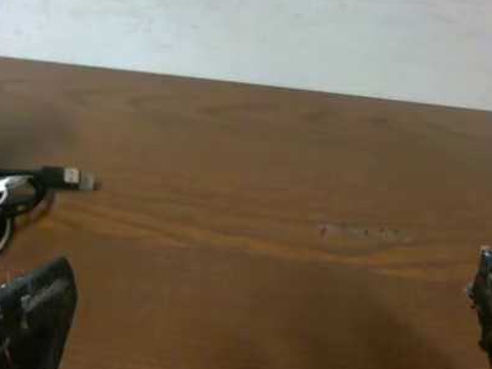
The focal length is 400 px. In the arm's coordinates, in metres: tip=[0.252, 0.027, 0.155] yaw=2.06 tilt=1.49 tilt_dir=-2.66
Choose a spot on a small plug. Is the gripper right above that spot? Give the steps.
Small plug: pixel (70, 176)
Where the gripper would land: below the picture
Gap right in the picture ≈ -0.174 m
Gap up in the picture ≈ 0.245 m
Picture right, in the arm's axes = (cos(yaw), sin(yaw)) = (cos(2.06), sin(2.06)) = (-0.470, 0.883)
Picture up, in the arm's axes = (-sin(yaw), cos(yaw)) = (-0.883, -0.470)
Move = gap right × picture right + gap up × picture up = -0.174 × (-0.470, 0.883) + 0.245 × (-0.883, -0.470) = (-0.135, -0.269) m
New position = tip + move = (0.252, 0.027) + (-0.135, -0.269) = (0.117, -0.242) m
Distance to move = √((-0.135)² + (-0.269)²) = 0.301 m
Lined up (within 0.02 m)? 0.301 ≥ 0.02, so no
